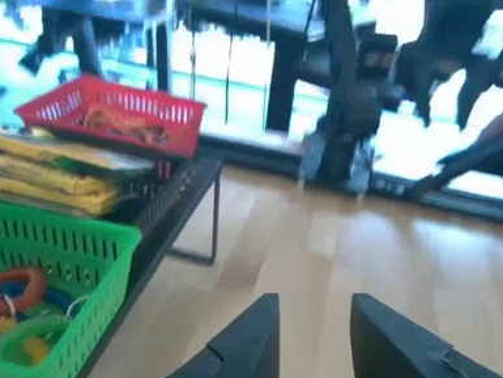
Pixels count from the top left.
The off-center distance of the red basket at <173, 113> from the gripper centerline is 120 mm left.
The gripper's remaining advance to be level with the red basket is 373 mm.
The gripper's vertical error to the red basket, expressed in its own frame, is 28 mm up.
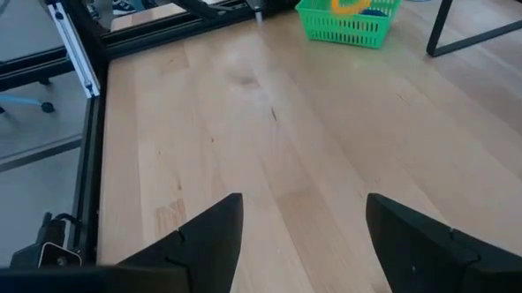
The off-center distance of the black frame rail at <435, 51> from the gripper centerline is 219 mm right.
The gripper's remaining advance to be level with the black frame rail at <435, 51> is 361 mm.
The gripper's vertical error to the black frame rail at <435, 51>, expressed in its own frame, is 55 mm up.
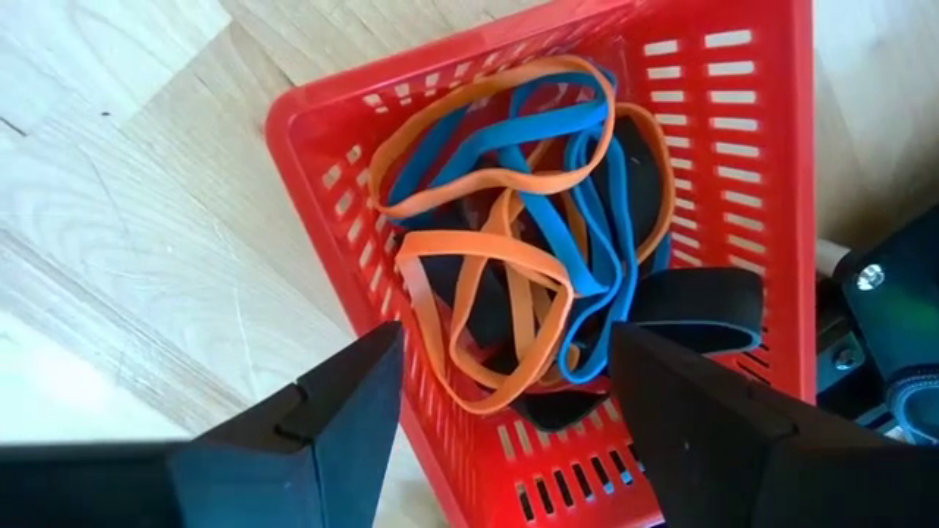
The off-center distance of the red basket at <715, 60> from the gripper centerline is 53 mm right.
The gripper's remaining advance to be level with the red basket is 36 mm.
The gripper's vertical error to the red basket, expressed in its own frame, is 61 mm up.
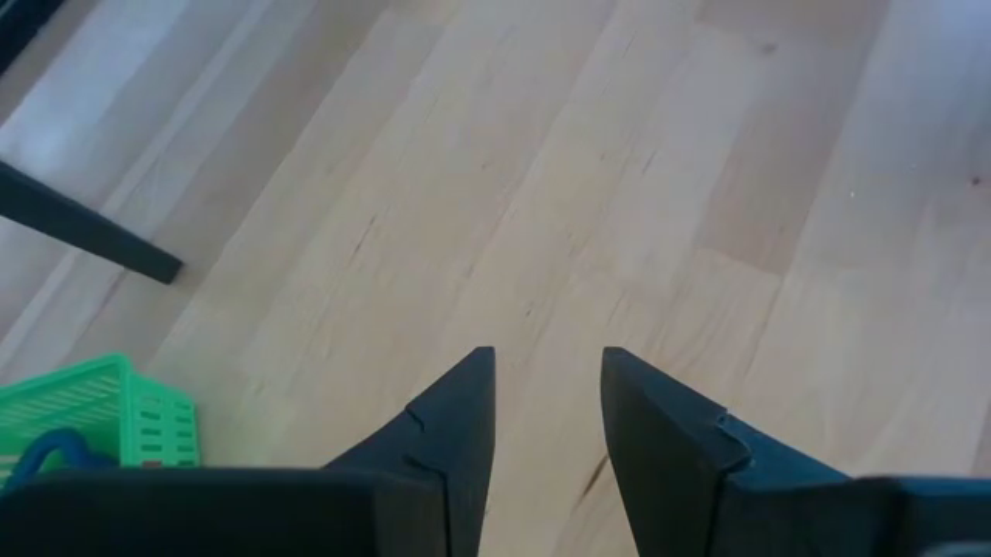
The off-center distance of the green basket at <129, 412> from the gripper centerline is 167 mm left.
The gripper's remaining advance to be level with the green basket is 81 mm.
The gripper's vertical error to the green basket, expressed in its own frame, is 67 mm down.
